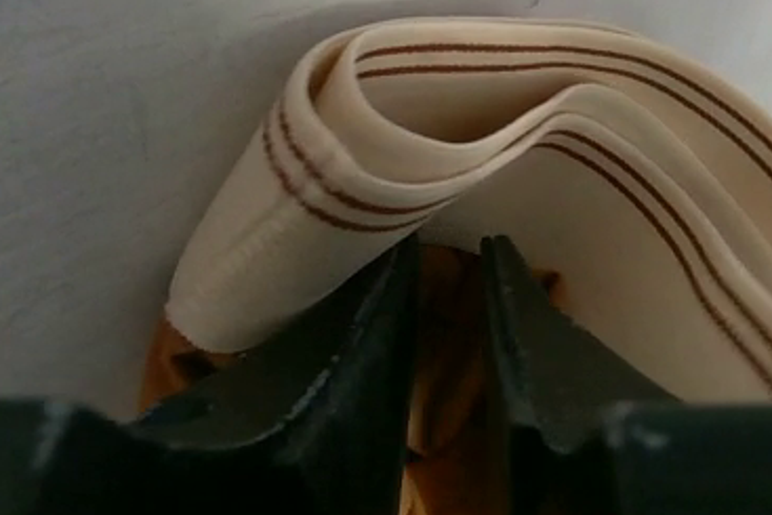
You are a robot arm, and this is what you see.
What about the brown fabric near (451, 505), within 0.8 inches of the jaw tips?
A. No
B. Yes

A

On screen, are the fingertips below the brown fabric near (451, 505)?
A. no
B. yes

A

